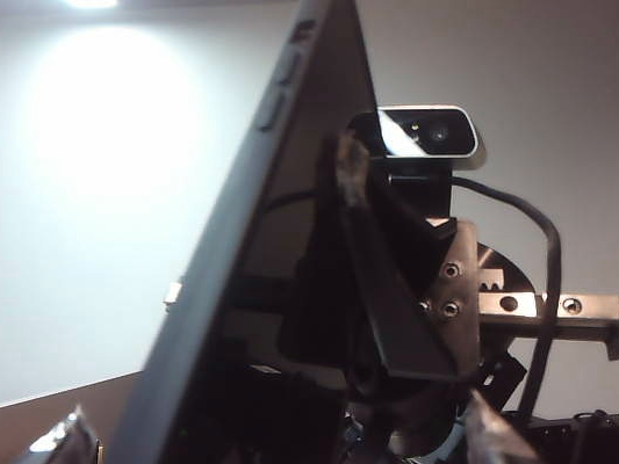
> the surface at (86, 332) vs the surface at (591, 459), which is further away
surface at (86, 332)
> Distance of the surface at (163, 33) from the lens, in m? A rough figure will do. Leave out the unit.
2.1
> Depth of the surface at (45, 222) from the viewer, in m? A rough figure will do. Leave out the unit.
2.0
